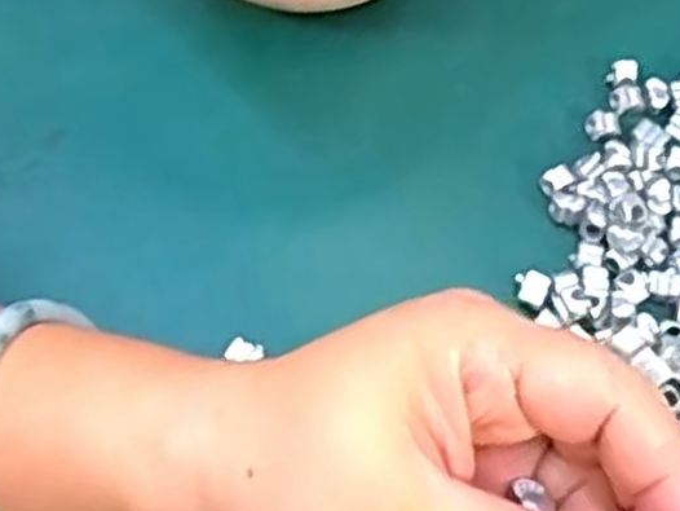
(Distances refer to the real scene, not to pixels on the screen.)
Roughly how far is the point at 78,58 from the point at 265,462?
0.224 m

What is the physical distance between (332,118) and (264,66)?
0.035 m

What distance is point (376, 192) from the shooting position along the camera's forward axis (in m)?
0.354

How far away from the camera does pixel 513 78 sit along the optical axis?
36.8 cm

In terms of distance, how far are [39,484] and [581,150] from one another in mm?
215

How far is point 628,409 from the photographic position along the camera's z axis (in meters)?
0.198

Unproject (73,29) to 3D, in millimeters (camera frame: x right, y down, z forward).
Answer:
(-106, -90, 386)

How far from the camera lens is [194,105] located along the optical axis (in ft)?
1.212

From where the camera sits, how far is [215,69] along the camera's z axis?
375 millimetres

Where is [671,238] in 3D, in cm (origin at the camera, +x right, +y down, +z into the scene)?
(11.3, -0.6, 33.2)

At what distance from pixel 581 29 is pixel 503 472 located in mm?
211

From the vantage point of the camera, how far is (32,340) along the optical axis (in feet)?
0.845

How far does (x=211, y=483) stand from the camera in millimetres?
217

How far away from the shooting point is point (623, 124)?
35.3 centimetres

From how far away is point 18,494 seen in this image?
9.45 inches

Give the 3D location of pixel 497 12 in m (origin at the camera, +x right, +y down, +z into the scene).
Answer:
(0.062, -0.097, 0.381)
